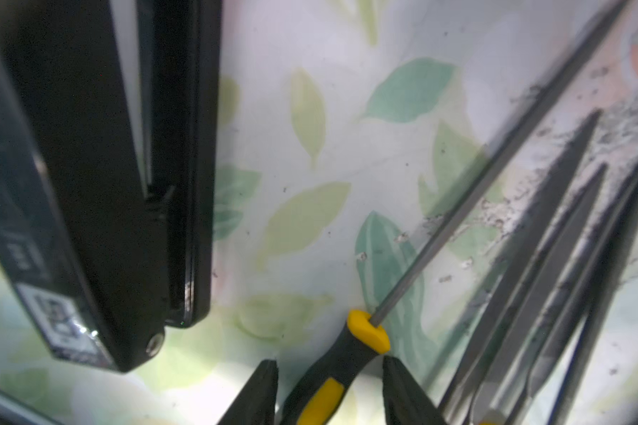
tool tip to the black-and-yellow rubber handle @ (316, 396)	13 mm
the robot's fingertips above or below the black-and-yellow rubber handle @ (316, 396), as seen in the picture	above
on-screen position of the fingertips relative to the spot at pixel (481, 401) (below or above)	above
